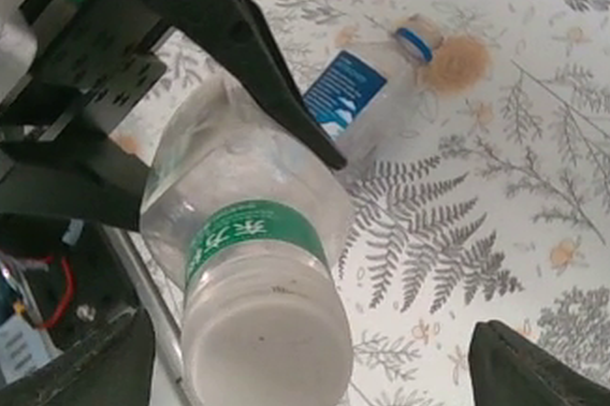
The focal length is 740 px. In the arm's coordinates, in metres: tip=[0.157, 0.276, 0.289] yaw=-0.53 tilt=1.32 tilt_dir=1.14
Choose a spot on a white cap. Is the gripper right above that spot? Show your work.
White cap: at (264, 345)
Where the gripper would land: (349, 360)
Error right in the picture: about -0.016 m
Error up in the picture: about 0.002 m
Picture right, in the arm's axes = (cos(yaw), sin(yaw)) = (cos(-0.53), sin(-0.53)) = (0.863, -0.506)
Picture up, in the arm's axes = (-sin(yaw), cos(yaw)) = (0.506, 0.863)
Move = error right * picture right + error up * picture up = -0.016 * (0.863, -0.506) + 0.002 * (0.506, 0.863) = (-0.013, 0.010) m
New position = tip + move = (0.157, 0.276) + (-0.013, 0.010) = (0.144, 0.286) m
Distance to move = sqrt((-0.013)^2 + 0.010^2) = 0.016 m
Lined up (within 0.02 m)? 0.016 < 0.02, so yes
